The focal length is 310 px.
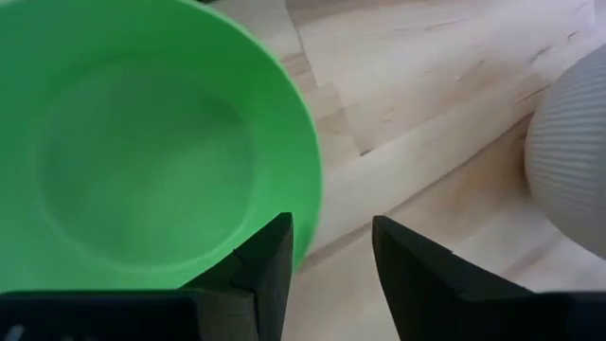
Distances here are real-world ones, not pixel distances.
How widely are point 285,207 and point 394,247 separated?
6.3cm

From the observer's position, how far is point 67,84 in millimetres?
118

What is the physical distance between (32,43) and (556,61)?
292 mm

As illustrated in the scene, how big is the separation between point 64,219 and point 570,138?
9.69 inches

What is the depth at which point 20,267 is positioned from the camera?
11.2cm

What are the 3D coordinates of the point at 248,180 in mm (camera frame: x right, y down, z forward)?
(-28, 3, 149)

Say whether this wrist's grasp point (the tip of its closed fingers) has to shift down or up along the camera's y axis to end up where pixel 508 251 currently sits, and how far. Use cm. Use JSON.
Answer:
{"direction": "down", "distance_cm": 3.8}

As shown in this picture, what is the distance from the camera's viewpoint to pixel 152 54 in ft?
0.41

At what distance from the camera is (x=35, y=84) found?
0.11m

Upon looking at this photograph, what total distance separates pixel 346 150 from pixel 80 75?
0.406 ft

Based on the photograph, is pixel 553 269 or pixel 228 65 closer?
pixel 228 65

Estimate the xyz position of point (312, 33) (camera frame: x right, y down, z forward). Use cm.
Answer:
(0.4, -7.2, 15.5)

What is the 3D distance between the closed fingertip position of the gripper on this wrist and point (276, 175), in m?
0.04

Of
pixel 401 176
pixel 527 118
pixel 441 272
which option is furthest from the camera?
pixel 527 118

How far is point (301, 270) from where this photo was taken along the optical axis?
0.17m

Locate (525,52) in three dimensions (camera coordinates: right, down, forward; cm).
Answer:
(14.8, -8.2, 20.4)

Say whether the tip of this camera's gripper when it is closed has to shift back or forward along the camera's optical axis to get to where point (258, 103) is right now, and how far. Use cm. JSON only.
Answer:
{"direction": "forward", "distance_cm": 2.7}

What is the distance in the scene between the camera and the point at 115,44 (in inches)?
4.52

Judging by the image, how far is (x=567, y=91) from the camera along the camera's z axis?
0.17m

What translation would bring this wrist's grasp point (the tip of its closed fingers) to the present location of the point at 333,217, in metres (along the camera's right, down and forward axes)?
(0.006, 0.005, 0.062)

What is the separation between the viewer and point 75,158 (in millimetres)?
125

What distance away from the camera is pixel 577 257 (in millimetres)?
250

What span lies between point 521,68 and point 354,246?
16.5cm

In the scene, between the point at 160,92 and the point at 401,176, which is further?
the point at 401,176

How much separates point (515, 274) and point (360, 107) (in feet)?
0.60

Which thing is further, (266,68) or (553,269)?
(553,269)

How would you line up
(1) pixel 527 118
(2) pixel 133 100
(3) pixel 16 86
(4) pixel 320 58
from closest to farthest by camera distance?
(3) pixel 16 86, (2) pixel 133 100, (4) pixel 320 58, (1) pixel 527 118
